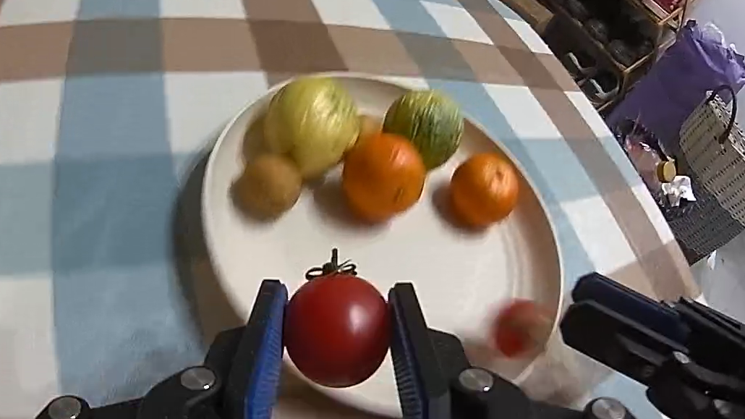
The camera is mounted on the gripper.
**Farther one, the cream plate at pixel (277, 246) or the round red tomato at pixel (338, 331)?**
the cream plate

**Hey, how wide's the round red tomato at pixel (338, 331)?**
1.2 in

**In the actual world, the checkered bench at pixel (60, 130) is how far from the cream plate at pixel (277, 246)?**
5.3 in

